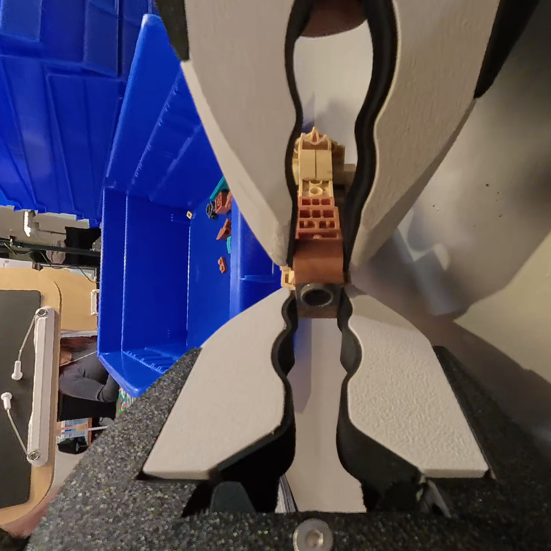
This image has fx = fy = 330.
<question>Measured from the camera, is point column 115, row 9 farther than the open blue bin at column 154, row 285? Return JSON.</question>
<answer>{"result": false}</answer>
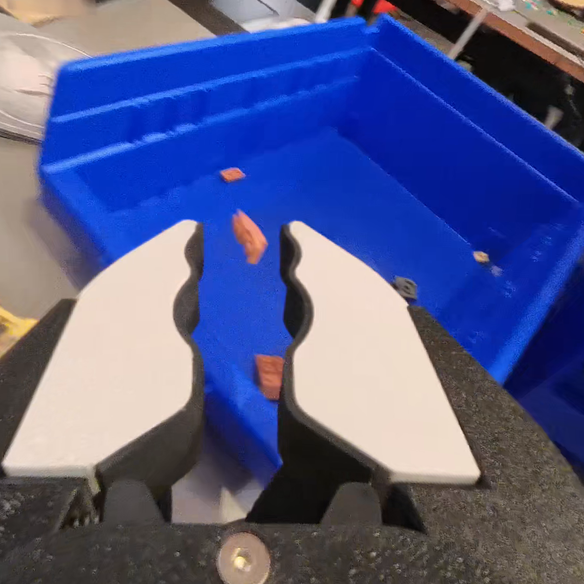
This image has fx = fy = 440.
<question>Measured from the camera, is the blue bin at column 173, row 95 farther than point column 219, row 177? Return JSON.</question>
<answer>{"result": false}</answer>
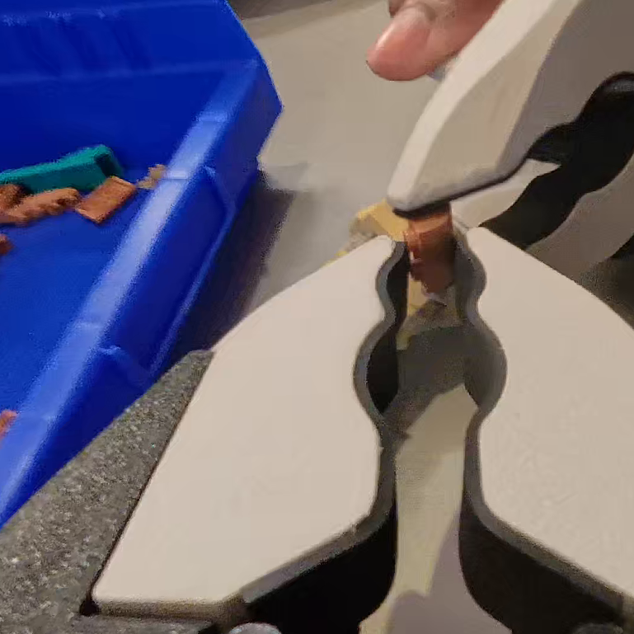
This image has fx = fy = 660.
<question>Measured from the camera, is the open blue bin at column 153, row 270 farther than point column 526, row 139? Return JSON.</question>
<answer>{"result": true}</answer>
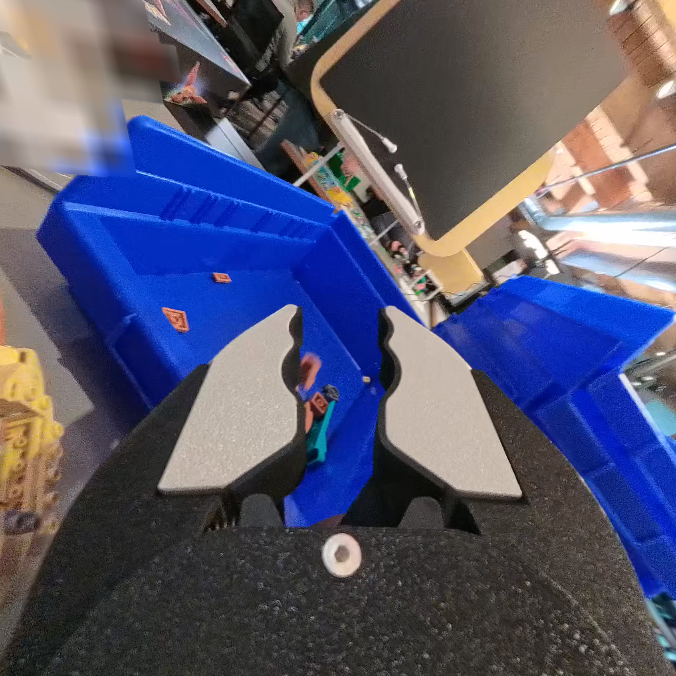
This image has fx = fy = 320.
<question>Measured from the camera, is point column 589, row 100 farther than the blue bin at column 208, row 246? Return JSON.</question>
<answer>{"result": true}</answer>
